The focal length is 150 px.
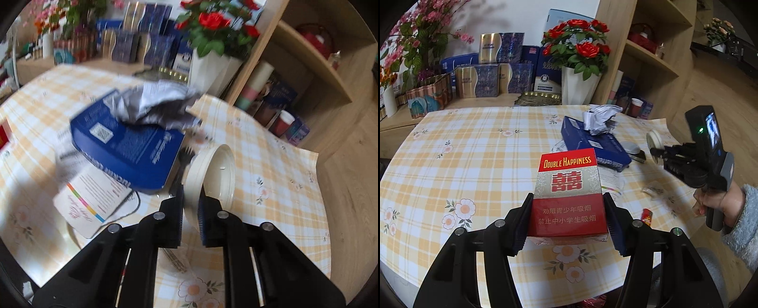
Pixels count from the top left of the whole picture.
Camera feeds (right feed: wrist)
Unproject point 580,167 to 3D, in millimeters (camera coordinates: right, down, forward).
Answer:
(11, 8, 126)

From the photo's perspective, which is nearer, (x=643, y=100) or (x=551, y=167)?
(x=551, y=167)

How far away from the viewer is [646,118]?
810 mm

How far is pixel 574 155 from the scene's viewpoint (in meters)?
0.139

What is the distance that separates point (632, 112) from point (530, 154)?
2.087ft

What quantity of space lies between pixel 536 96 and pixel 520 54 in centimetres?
24.1

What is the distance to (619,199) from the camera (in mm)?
270

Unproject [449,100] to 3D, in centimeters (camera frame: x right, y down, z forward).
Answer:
(-59.2, -28.2, 50.5)

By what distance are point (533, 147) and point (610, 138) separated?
19.0 cm

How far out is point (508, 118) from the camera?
41.2cm

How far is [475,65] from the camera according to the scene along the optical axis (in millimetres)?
479

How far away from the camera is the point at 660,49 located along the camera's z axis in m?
0.495

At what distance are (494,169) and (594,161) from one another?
0.699 feet

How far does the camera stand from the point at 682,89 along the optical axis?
590 mm

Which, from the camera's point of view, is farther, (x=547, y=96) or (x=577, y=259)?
(x=547, y=96)

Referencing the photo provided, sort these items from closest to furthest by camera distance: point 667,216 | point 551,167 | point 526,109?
point 551,167 < point 667,216 < point 526,109

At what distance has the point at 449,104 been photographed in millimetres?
488

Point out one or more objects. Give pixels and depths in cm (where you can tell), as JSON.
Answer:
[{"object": "checked table", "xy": [474, 154], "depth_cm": 27.4}, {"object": "clear plastic wrapper", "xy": [651, 189]}, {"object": "small red wrapper", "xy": [647, 216], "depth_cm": 23.7}, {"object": "red Double Happiness cigarette pack", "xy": [569, 189], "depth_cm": 11.1}, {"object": "grey round lid", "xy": [630, 147], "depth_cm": 39.2}]
